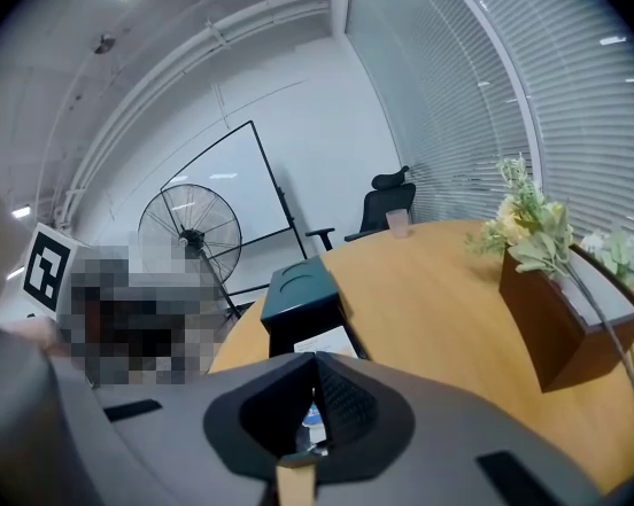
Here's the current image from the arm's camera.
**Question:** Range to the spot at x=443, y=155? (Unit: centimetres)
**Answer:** Its depth is about 75.6 cm.

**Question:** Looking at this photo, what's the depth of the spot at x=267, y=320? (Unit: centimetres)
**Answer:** Estimated at 28.8 cm.

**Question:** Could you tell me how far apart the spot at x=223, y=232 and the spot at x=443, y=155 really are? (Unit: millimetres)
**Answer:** The distance is about 1425 mm.

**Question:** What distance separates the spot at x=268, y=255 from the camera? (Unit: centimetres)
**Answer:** About 173.6 cm from the camera.

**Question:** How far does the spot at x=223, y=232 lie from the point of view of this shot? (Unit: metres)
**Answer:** Its depth is about 1.124 m.

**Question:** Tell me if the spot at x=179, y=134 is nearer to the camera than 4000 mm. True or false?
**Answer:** True.

